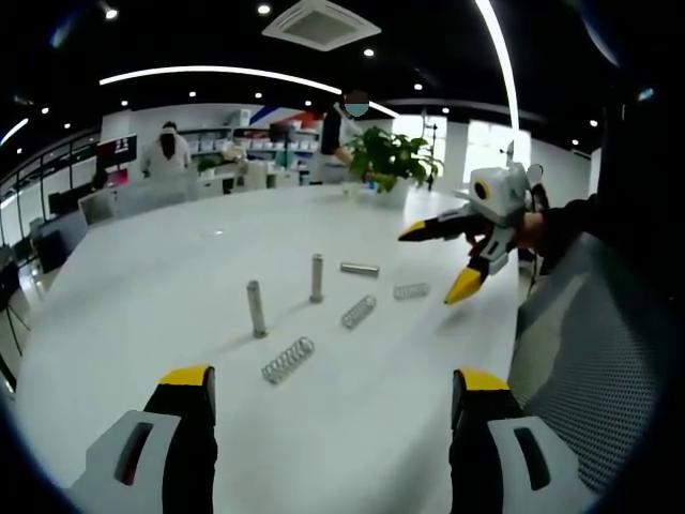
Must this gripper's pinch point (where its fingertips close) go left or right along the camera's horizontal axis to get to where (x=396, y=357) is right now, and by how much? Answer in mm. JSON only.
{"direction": "right", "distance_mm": 48}

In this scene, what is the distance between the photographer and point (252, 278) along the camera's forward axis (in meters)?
0.305

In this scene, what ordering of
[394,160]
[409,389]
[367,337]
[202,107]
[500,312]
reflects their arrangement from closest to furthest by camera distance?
[409,389], [367,337], [500,312], [394,160], [202,107]

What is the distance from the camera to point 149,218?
2.019ft

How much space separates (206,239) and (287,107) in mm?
5051

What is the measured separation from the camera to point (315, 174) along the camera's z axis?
1639 mm

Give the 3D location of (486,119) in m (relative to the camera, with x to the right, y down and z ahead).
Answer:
(3.086, -3.088, 3.309)

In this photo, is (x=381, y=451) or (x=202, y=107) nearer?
(x=381, y=451)

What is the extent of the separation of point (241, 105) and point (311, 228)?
16.252 ft

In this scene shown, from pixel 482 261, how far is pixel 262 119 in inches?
205.91

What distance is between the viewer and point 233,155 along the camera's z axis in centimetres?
266.3

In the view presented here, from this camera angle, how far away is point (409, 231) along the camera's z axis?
32.9 cm

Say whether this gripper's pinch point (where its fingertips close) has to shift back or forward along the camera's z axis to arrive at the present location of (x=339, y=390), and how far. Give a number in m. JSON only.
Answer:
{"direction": "forward", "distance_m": 0.044}

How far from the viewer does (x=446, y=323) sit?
0.785 feet

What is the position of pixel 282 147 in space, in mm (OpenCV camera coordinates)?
(-1112, -2245, 3801)

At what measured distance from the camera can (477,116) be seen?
3.405 m

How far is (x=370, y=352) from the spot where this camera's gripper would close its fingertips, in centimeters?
9.0

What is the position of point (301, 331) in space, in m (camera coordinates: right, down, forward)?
(-0.039, 0.066, 0.219)

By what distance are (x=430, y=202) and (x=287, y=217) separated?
0.847 meters

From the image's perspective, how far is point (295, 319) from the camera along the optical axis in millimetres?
236

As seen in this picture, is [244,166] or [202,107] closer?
[244,166]

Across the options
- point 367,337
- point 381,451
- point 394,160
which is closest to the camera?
point 381,451

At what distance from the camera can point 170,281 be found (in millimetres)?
273

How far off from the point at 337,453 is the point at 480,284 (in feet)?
0.694

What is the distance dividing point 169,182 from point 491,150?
207.81 inches

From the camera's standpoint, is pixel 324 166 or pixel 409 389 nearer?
pixel 409 389

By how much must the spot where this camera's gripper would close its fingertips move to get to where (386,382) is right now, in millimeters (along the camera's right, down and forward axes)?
(35, 38, 51)
